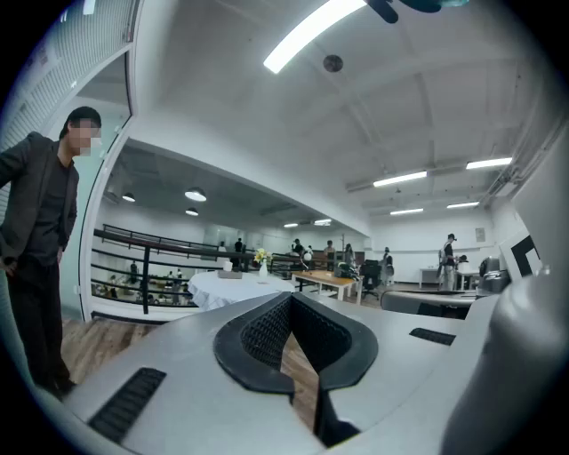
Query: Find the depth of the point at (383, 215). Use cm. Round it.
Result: The camera is 558 centimetres from the point at (383, 215).
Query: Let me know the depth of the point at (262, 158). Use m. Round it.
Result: I'd say 2.23 metres.
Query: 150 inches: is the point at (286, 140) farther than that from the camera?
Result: No
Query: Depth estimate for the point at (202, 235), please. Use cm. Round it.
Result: Estimated at 568 centimetres.
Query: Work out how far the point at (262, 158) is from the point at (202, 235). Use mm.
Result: It's about 5230 millimetres.
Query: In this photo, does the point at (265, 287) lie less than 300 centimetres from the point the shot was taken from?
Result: Yes
